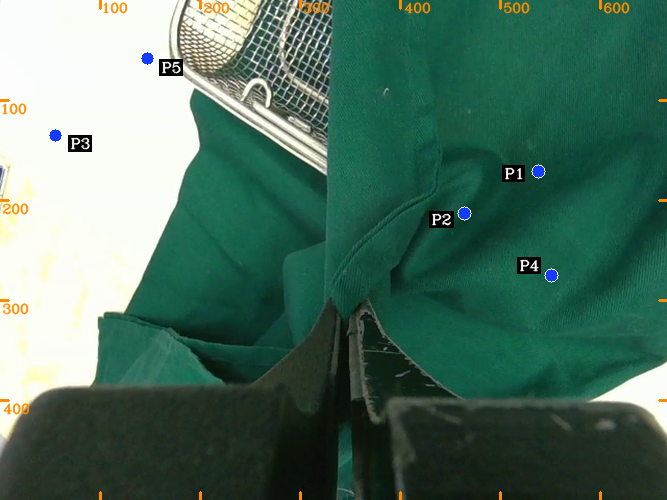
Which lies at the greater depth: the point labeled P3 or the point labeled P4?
point labeled P3

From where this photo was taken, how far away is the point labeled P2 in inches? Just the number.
7.9

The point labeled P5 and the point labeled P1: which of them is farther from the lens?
point labeled P5

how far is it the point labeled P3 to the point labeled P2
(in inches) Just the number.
14.1

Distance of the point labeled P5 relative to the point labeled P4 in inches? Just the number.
12.4

